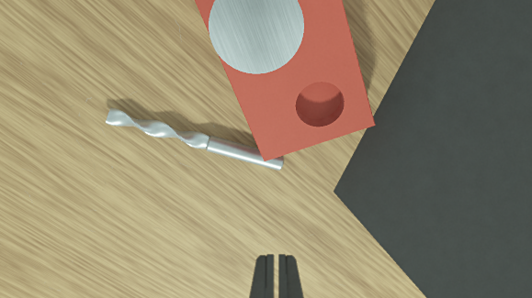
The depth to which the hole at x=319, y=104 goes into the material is 0.4 in.
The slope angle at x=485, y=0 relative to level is 63°.
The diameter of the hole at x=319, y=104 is 1.1 in.
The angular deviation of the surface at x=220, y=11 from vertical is 90°.
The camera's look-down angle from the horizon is 61°.
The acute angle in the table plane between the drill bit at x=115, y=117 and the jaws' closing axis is 20°.
